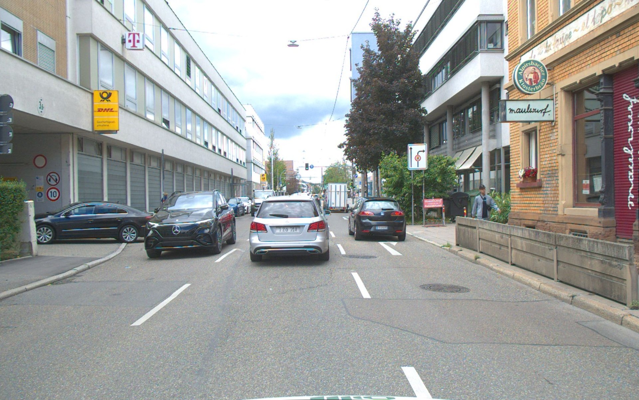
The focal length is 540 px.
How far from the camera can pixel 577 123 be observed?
490 inches

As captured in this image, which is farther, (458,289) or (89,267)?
(89,267)

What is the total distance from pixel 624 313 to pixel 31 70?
18127 millimetres

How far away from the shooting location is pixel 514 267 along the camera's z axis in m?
10.9

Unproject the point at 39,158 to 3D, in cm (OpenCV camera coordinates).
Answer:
(-1191, -153, 2247)

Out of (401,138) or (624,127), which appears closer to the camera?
(624,127)

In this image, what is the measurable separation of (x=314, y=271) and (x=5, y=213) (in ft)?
25.4

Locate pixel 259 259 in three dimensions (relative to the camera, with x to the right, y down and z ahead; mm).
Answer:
(-1482, 1362, 12262)

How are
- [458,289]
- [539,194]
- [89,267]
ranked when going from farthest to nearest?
[539,194] > [89,267] > [458,289]

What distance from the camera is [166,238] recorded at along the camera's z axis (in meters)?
14.2

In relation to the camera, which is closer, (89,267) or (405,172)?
(89,267)

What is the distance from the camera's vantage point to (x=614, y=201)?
10.7m

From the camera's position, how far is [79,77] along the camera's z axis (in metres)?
22.9

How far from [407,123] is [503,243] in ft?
66.9

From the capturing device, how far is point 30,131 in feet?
71.2

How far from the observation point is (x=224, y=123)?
57.0 meters

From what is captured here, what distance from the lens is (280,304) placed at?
765cm

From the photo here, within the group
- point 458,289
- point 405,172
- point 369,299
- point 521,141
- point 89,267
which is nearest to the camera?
point 369,299

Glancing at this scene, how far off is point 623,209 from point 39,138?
2160cm

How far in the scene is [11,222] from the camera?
13061mm

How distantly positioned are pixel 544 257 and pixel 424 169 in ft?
53.4

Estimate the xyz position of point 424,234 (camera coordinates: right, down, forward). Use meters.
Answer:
(3.81, 1.36, 20.61)

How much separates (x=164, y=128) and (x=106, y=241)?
48.5ft
